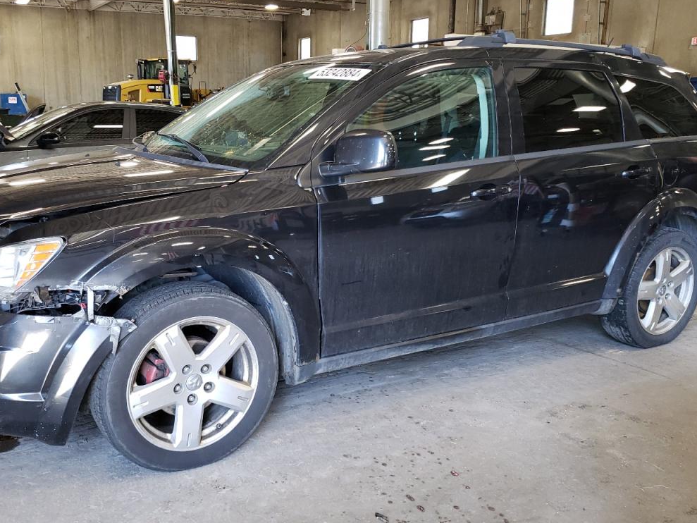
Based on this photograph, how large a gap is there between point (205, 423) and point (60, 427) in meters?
0.61

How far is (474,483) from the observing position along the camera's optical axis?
8.72 feet

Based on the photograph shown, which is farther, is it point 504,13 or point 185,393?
point 504,13

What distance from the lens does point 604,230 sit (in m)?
3.77

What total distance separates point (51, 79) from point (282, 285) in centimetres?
2876

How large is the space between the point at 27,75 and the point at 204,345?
2846 cm

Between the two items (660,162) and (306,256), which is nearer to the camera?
(306,256)

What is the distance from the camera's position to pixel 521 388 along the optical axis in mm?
3609

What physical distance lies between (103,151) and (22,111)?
79.1ft

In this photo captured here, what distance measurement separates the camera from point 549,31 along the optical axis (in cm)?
1904

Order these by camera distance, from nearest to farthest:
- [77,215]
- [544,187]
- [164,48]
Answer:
[77,215], [544,187], [164,48]

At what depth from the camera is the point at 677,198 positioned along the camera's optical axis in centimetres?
404

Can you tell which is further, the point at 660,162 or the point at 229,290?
the point at 660,162

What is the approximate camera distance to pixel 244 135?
313cm

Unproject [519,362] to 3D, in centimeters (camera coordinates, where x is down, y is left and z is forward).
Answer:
(59, -100, 398)

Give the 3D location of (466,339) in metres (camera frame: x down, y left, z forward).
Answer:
(0.39, -0.59, 3.43)

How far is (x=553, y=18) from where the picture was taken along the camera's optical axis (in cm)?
1876

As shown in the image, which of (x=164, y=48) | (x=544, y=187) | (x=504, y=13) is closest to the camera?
(x=544, y=187)

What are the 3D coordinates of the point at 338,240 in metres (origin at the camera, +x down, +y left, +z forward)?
(-0.09, 0.04, 2.88)

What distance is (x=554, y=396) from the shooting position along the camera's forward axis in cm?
352

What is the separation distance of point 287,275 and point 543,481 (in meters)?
1.31

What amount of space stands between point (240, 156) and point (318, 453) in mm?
1332

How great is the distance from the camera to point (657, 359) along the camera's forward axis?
4092 mm
